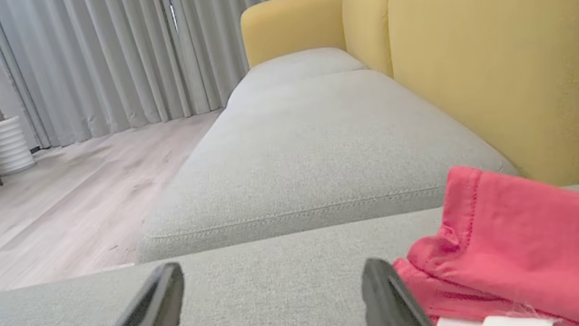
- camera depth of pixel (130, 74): 146 in
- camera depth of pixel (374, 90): 44 in
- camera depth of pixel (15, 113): 142 in
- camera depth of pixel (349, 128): 31 in
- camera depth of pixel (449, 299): 8 in
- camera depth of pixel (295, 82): 59 in
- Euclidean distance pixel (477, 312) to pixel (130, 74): 152 in
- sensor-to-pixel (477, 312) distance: 8 in
